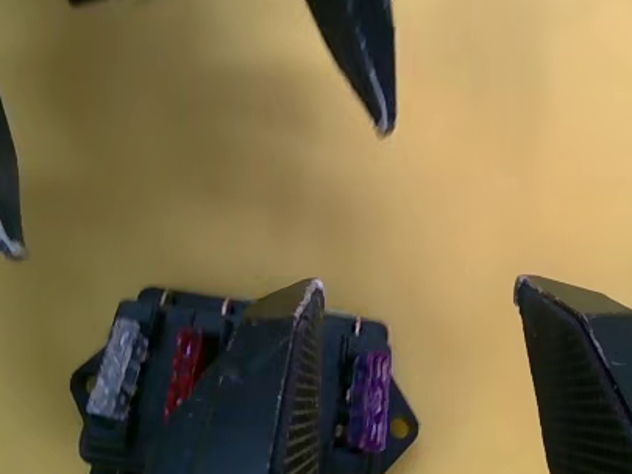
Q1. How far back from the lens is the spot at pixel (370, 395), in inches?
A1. 5.3 inches

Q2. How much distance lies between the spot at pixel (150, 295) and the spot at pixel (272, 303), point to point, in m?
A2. 0.083 metres

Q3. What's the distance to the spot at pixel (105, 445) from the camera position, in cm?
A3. 13.5 centimetres

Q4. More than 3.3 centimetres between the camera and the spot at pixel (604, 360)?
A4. yep

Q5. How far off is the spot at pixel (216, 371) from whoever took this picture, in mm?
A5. 71 millimetres

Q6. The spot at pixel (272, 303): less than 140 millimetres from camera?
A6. yep

